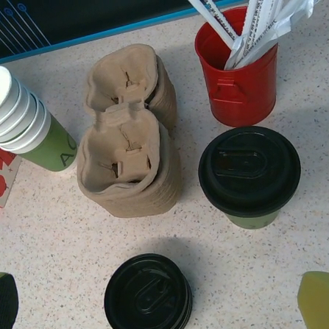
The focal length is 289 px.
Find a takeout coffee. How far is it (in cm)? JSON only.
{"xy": [250, 173], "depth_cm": 24.7}
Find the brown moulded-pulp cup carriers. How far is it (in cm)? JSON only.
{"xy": [128, 147], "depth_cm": 36.3}
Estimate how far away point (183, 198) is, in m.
0.39
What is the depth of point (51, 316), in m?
0.39
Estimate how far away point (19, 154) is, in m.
0.40
